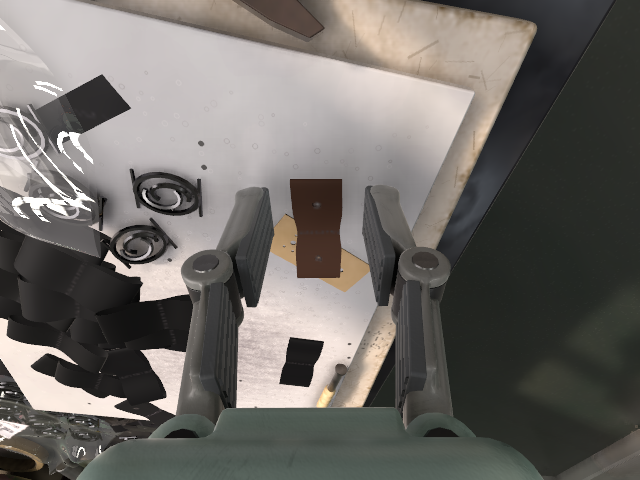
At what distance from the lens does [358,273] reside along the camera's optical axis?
0.197 m

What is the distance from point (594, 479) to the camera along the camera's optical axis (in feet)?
7.402

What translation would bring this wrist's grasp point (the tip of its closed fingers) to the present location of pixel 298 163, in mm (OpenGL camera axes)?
(-9, 31, -20)

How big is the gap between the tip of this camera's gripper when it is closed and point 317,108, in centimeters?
5.0

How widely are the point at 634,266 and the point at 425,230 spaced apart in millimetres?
1503

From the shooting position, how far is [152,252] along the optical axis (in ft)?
0.623

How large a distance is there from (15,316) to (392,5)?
10.80 inches

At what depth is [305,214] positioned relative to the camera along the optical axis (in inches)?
6.70

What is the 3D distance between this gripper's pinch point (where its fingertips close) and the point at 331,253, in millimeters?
50

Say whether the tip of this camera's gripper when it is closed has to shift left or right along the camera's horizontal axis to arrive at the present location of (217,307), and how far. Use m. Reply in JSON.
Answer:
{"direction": "left", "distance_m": 0.026}

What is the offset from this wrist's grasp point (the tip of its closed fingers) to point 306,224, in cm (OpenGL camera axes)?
(-0.6, 0.4, -3.8)

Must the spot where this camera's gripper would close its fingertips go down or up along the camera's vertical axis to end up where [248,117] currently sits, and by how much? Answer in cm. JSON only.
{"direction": "up", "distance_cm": 4.7}

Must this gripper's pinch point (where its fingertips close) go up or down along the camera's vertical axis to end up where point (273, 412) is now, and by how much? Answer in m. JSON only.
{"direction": "down", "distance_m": 0.034}

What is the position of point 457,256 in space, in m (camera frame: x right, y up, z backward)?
(0.090, -0.011, -0.224)

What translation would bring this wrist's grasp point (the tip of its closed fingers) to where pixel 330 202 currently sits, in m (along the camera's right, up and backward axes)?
(0.006, 0.014, -0.029)

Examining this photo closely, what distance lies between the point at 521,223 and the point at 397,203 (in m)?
1.177

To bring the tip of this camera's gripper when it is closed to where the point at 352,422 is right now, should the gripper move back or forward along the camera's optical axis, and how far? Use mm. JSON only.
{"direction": "back", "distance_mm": 78}

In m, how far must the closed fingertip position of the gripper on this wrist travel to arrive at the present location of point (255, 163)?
0.047

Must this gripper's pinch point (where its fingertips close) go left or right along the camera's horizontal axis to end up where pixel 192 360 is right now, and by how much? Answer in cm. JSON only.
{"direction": "left", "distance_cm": 2.8}

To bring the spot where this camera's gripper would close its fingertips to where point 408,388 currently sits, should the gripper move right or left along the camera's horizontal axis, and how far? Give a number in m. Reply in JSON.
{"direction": "right", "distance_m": 0.021}
